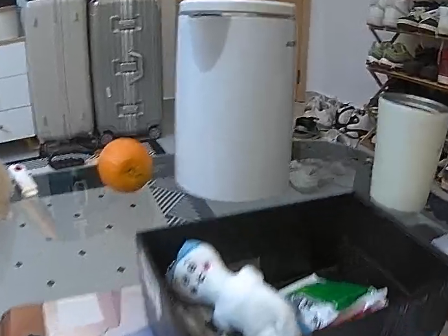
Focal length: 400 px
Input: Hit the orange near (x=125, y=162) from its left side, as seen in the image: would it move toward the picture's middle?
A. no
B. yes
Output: B
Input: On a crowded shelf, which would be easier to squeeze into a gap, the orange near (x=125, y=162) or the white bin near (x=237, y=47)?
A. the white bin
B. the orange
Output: B
